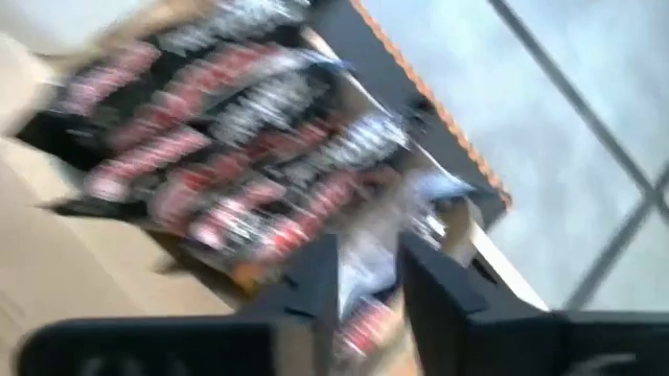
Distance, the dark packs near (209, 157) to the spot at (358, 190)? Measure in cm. They're about 6.6cm apart.
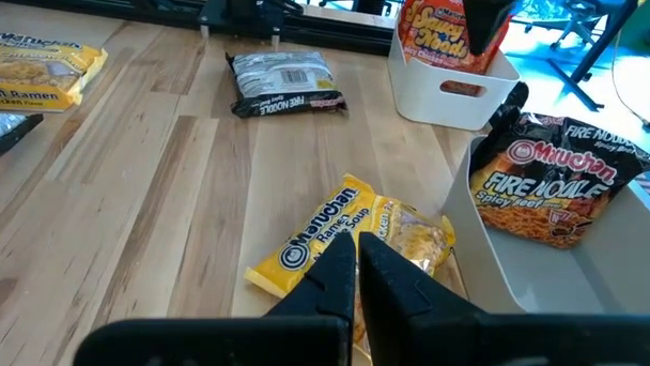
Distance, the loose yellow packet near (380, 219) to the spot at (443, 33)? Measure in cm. They're about 29.0cm apart.
